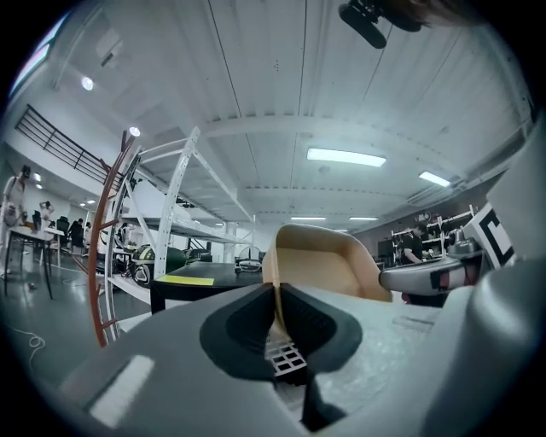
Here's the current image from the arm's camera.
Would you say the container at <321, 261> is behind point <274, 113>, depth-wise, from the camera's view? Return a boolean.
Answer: False
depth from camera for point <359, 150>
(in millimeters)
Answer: 1700 millimeters.
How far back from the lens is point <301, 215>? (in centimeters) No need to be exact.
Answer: 435 centimeters.
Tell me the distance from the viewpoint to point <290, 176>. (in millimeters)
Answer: 2610 millimeters.
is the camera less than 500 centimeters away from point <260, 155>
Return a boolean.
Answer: True
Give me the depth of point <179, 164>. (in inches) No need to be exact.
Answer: 21 inches.
